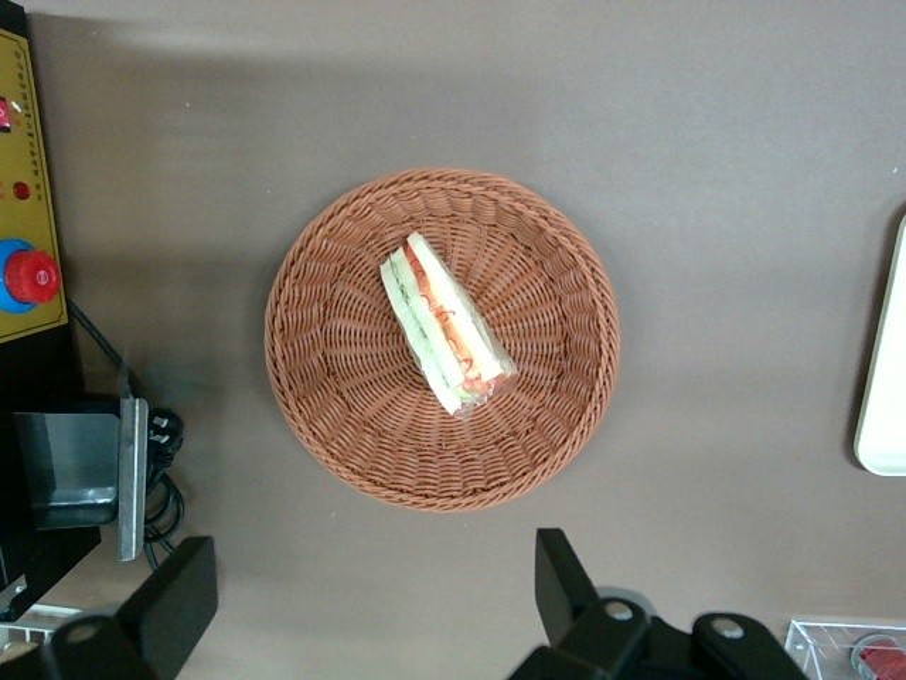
* **the basket @ 561,425 width (real) (mm):** 291
* **the sandwich @ 443,323 depth (from camera) (mm):** 396
* **real distance the tray @ 879,383 to the sandwich @ 443,323 (mm):** 423
